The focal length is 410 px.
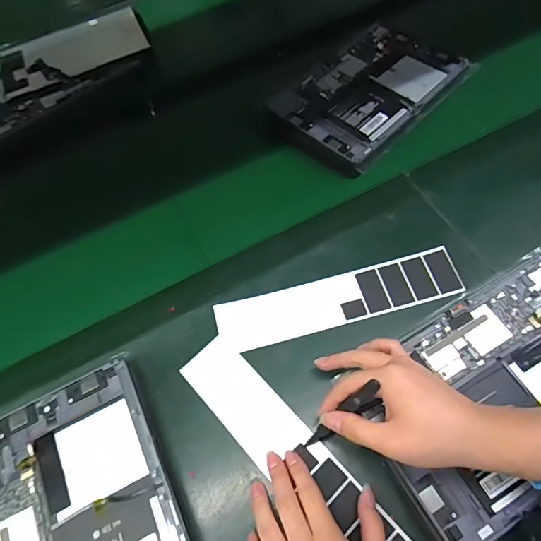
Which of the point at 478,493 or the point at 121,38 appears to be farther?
the point at 121,38

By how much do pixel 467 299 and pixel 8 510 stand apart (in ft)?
1.547

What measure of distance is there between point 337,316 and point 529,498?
222 mm

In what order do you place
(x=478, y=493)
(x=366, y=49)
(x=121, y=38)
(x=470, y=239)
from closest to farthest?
(x=478, y=493) < (x=470, y=239) < (x=366, y=49) < (x=121, y=38)

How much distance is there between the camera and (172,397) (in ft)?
1.380

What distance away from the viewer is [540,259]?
43.0 cm

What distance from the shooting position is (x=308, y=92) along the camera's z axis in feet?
1.919

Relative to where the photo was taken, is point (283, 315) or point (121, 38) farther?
point (121, 38)

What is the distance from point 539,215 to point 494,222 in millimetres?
51

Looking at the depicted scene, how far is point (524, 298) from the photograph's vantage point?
1.365 feet

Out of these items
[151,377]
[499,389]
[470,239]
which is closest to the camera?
[499,389]

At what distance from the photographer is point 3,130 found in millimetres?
620

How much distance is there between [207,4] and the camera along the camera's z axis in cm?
99.2

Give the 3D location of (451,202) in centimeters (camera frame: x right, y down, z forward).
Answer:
(22.0, -8.3, 50.2)

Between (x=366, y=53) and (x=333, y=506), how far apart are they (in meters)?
0.594

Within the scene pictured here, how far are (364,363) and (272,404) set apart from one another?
0.103m

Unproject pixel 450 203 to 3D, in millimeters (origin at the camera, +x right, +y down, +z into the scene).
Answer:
(219, -82, 502)

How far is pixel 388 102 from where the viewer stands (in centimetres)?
56.5

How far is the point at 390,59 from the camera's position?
0.602 m

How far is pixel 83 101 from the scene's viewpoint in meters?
0.637

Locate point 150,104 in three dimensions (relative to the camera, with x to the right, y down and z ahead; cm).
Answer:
(-18.7, -25.7, 64.3)

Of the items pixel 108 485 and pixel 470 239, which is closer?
pixel 108 485

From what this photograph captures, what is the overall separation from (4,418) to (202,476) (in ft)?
0.663
